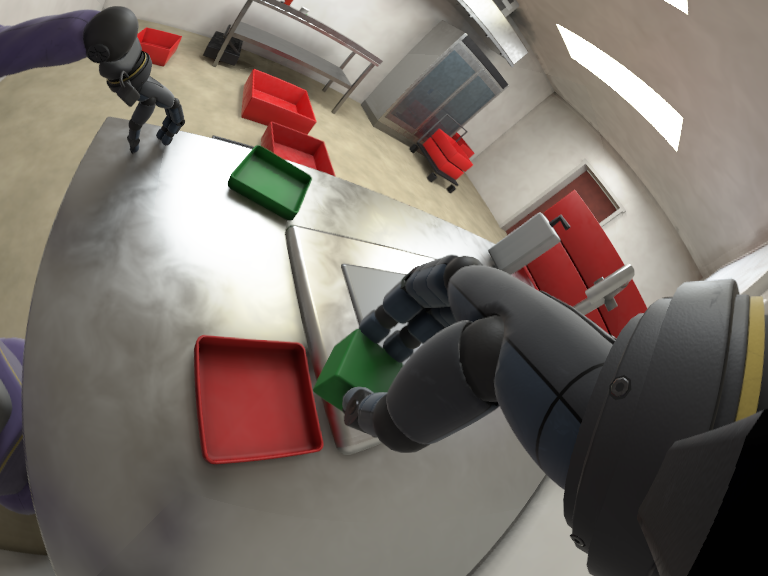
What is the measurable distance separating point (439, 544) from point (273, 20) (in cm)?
470.8

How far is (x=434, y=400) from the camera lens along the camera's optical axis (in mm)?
73

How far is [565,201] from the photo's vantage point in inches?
51.37

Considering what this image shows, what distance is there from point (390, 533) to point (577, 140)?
6574 mm

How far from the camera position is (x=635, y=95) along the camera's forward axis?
199.9cm

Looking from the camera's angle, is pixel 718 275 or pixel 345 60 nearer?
pixel 718 275

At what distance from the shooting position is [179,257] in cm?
30.8

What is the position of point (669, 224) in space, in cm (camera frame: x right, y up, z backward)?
(484.7, 107.8, -334.2)

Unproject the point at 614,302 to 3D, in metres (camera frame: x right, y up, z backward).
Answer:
(0.674, -0.042, -0.693)

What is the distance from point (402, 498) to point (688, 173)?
4.11 metres

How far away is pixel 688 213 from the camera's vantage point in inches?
97.43

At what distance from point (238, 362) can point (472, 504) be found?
17.04 inches

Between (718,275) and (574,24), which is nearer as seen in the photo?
(718,275)

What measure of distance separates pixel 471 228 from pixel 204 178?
4265mm

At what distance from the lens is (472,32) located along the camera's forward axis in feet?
11.21

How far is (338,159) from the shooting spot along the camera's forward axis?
2688 mm

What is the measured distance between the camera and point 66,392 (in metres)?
0.15

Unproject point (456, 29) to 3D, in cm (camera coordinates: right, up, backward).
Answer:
(98.9, 352.8, -291.9)

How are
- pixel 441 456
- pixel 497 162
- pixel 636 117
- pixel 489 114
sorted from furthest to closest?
pixel 497 162 → pixel 489 114 → pixel 636 117 → pixel 441 456

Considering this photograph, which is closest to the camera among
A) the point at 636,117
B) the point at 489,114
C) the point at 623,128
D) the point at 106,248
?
the point at 106,248

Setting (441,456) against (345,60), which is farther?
(345,60)

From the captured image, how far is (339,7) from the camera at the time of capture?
2693 millimetres

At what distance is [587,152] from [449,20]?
3.50 meters
